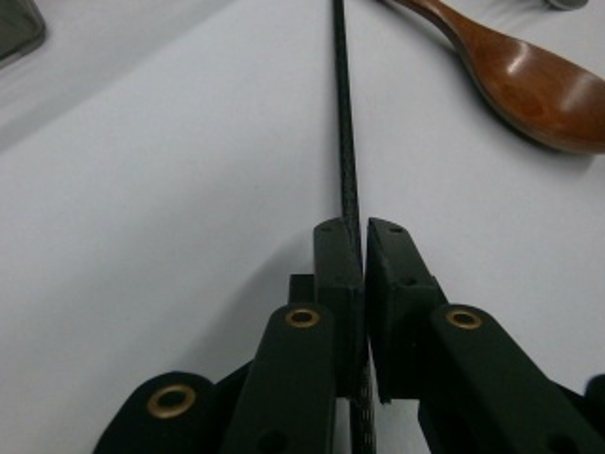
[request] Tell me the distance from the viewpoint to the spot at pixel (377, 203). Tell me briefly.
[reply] The camera is 5 inches from the spot at pixel (377, 203).
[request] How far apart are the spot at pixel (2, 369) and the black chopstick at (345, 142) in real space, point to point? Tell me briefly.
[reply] Roughly 5 inches in a straight line.
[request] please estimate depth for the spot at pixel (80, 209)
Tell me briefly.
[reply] 5 inches or so.
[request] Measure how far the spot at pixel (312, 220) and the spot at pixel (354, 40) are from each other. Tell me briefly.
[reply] Roughly 3 inches.
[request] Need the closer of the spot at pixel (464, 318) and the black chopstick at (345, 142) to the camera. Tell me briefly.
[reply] The spot at pixel (464, 318) sits closer.
